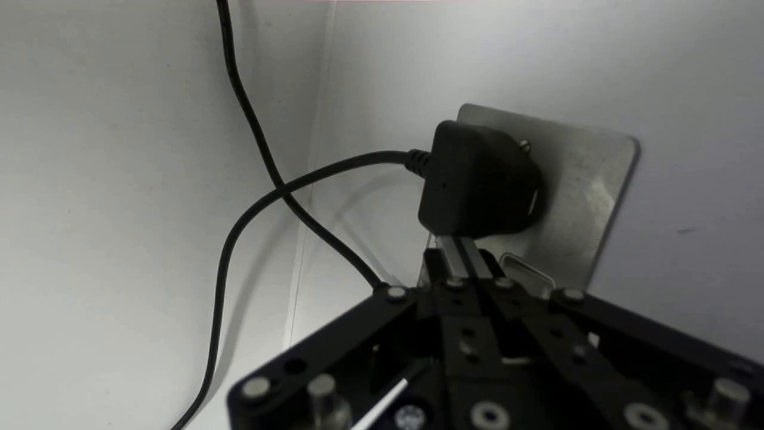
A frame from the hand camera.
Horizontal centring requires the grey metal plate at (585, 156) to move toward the left.
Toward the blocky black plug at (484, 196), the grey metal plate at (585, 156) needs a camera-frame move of 32 mm left, 13 mm down and 15 mm forward.
